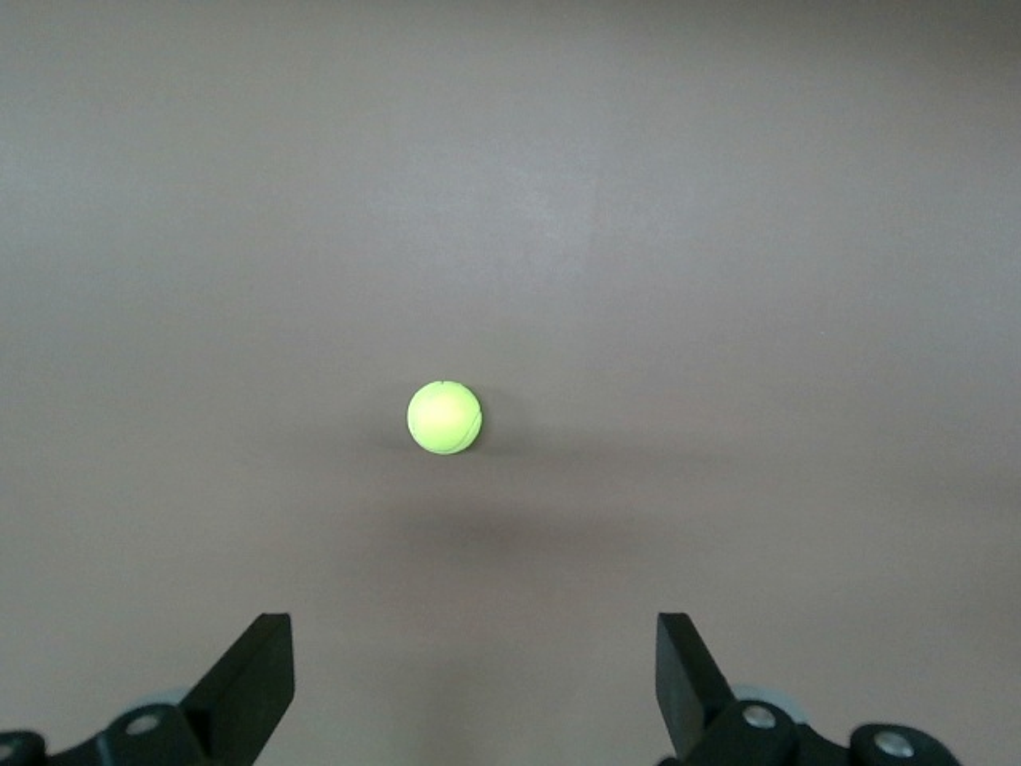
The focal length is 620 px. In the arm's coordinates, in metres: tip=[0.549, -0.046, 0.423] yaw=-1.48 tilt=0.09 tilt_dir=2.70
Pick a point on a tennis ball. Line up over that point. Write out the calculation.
Tennis ball: pixel (444, 414)
Where the gripper would land: (524, 383)
Gap right in the picture ≈ -0.068 m
Gap up in the picture ≈ -0.018 m
Picture right, in the arm's axes = (cos(yaw), sin(yaw)) = (cos(-1.48), sin(-1.48)) = (0.091, -0.996)
Picture up, in the arm's axes = (-sin(yaw), cos(yaw)) = (0.996, 0.091)
Move = gap right × picture right + gap up × picture up = -0.068 × (0.091, -0.996) + (-0.018) × (0.996, 0.091) = (-0.024, 0.066) m
Goal = tip + move = (0.549, -0.046) + (-0.024, 0.066) = (0.525, 0.020) m
Length of the move = √((-0.024)² + 0.066²) = 0.070 m
Lined up before the move (within 0.02 m)? 0.070 ≥ 0.02, so no
